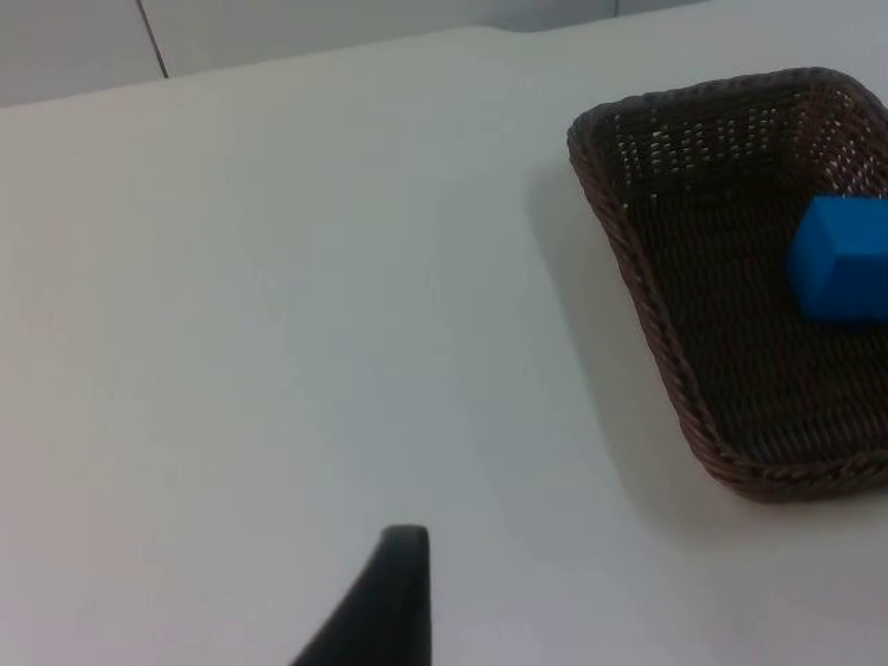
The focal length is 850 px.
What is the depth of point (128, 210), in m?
0.601
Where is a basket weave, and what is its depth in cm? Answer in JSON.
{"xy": [701, 176], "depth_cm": 57.4}
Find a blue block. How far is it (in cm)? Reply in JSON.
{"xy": [837, 262], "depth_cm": 45.4}
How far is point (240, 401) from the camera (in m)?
0.481
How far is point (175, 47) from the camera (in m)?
0.696
